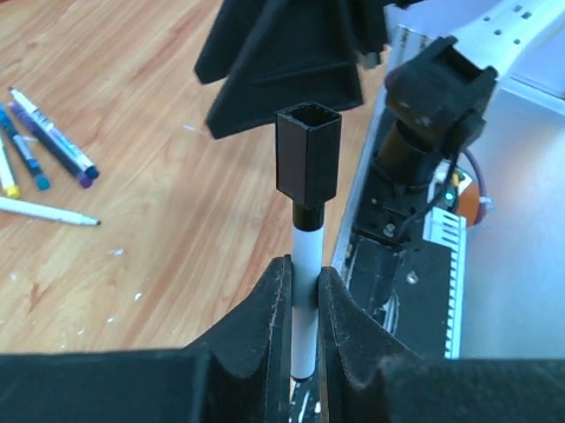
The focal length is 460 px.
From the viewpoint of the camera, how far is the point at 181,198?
0.423 meters

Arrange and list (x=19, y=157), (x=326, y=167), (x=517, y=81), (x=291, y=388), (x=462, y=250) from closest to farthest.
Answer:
(x=326, y=167) < (x=291, y=388) < (x=19, y=157) < (x=462, y=250) < (x=517, y=81)

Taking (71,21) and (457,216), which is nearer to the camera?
(457,216)

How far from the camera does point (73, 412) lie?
32mm

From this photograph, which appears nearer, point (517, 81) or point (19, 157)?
point (19, 157)

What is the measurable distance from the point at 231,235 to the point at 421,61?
0.734 ft

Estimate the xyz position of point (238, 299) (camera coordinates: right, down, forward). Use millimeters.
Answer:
(-35, 72, 378)

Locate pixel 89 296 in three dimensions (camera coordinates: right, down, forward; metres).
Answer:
(-0.145, 0.064, 0.353)

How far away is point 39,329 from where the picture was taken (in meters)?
0.332

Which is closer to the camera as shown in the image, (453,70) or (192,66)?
(453,70)

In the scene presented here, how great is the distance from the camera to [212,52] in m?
0.279

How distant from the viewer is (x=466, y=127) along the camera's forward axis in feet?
1.241

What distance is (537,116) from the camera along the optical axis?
0.637 metres

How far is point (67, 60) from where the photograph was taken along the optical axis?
1.627 ft

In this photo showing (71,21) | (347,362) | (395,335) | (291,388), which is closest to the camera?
(347,362)

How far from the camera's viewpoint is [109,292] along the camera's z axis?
35.8cm

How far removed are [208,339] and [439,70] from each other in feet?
1.192

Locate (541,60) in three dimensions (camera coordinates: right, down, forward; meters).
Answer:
(0.382, -0.222, 0.653)

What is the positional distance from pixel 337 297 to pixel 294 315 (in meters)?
0.038

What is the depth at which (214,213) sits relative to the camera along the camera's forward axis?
1.382ft

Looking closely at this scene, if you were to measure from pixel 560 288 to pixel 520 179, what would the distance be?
14.8cm

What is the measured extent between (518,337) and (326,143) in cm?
39.1

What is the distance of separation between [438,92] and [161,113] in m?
0.274
